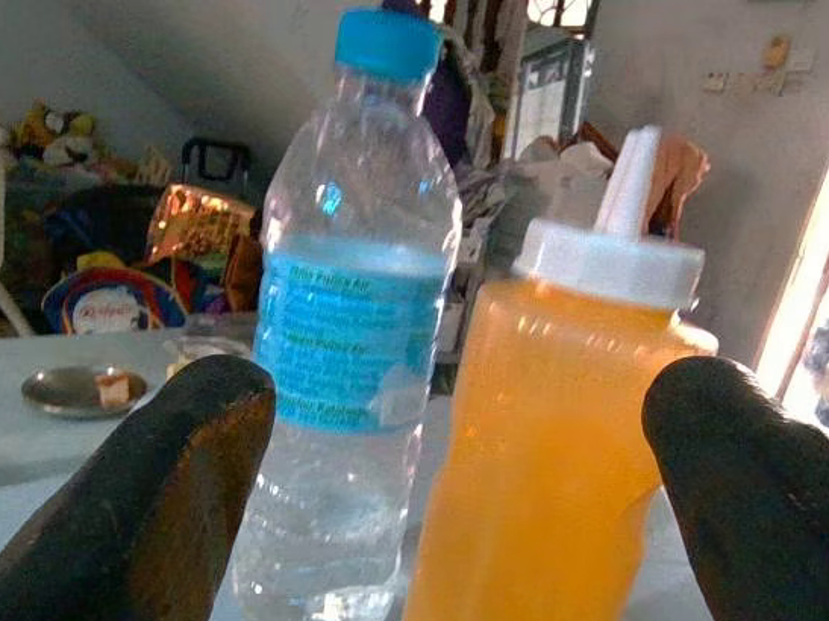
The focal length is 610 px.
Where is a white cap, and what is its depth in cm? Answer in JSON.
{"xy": [605, 261], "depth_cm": 11.3}
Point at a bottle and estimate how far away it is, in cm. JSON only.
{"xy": [362, 227], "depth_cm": 16.9}
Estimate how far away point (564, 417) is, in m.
0.117
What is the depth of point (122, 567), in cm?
5.7
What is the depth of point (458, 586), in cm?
14.6
